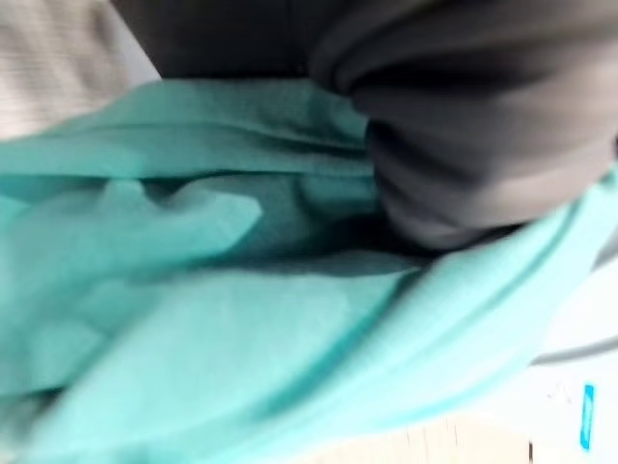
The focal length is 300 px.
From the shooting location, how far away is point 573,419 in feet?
0.570

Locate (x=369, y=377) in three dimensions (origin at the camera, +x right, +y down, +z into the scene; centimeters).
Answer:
(1.6, 3.8, 8.9)

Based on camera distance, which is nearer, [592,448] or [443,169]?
[443,169]

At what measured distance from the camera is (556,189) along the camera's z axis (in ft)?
0.228

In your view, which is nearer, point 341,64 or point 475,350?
point 341,64

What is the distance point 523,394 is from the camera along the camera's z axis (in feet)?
0.622

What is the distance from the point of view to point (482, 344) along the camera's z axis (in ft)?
0.279

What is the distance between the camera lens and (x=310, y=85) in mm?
74

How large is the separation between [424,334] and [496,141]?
50 millimetres

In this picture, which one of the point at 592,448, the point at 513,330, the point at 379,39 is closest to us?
the point at 379,39

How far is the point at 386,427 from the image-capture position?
0.108 metres

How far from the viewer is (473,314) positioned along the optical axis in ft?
0.248

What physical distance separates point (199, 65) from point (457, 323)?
0.296 feet

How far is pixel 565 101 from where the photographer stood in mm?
56

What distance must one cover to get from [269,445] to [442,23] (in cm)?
11.7

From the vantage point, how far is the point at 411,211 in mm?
74

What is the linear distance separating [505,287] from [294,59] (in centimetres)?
7.0

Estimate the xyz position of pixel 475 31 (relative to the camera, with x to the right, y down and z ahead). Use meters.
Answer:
(0.027, -0.037, 0.052)

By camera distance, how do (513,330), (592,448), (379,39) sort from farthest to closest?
(592,448) → (513,330) → (379,39)

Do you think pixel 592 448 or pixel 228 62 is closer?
pixel 228 62

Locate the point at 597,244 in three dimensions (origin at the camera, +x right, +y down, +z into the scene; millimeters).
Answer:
(79, -2, 86)
